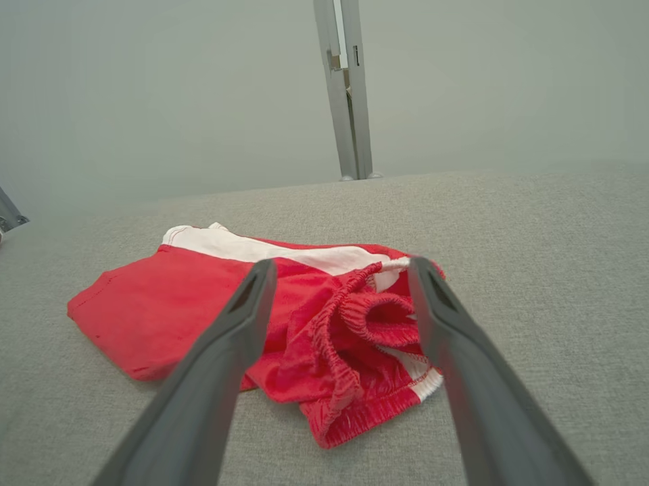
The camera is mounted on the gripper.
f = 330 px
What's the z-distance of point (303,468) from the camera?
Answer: I'd estimate 0.190 m.
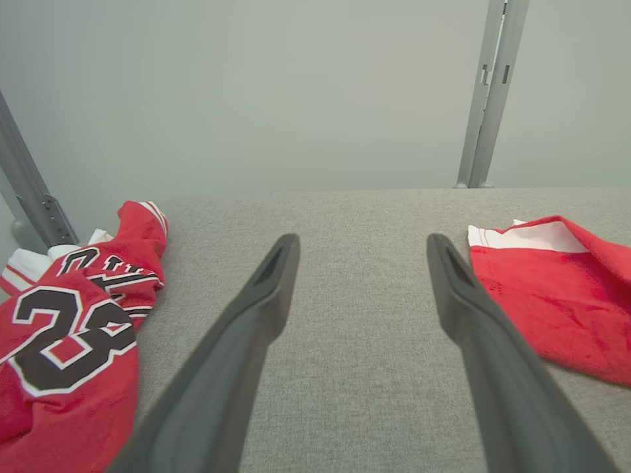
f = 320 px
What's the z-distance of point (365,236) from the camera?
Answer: I'd estimate 0.335 m.
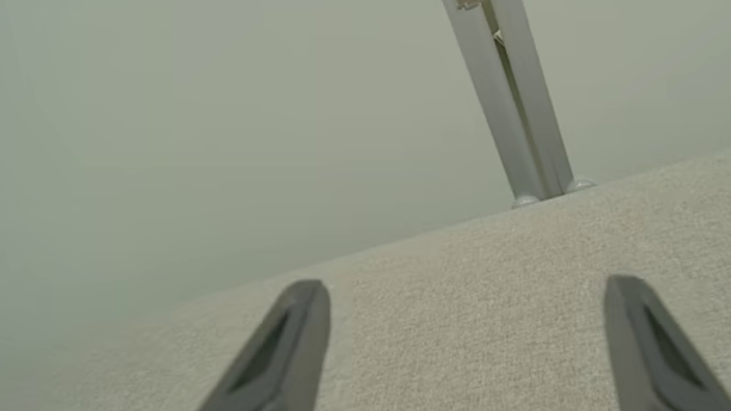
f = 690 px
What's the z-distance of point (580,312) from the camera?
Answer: I'd estimate 0.351 m.
